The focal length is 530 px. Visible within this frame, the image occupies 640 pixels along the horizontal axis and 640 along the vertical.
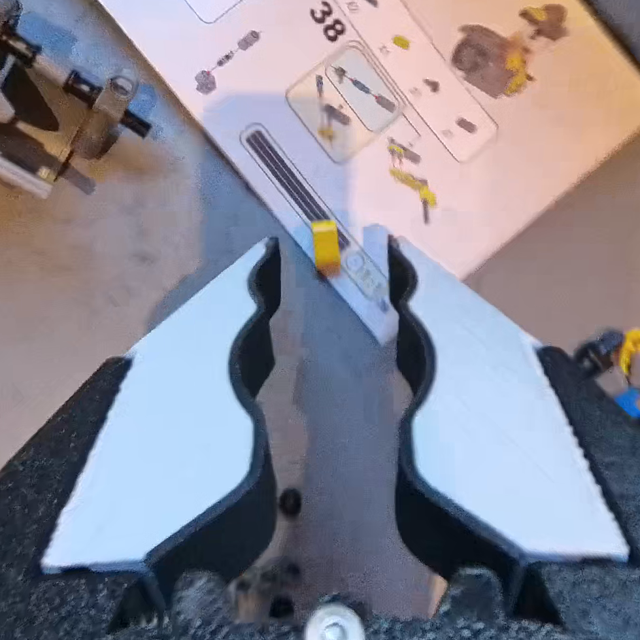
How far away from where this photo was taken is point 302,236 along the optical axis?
0.573 ft

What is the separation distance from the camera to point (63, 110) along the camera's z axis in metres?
0.168

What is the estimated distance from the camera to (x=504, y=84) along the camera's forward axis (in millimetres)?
173

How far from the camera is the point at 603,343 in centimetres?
17.1

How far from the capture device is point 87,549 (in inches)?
2.59

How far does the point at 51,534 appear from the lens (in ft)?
0.221

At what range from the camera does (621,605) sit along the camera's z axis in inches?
2.30
